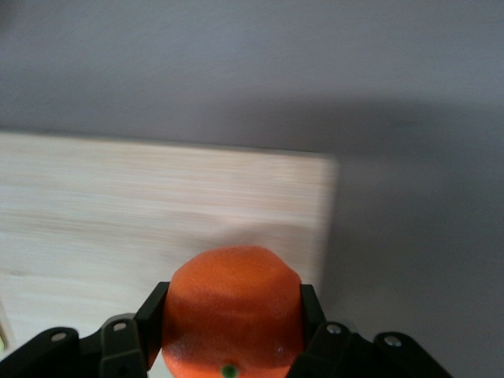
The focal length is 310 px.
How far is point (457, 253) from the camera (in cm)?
20.2
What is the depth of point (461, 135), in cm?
17.7
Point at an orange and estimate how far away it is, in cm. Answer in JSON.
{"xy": [233, 322], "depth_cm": 12.4}
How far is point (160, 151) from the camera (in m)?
0.186
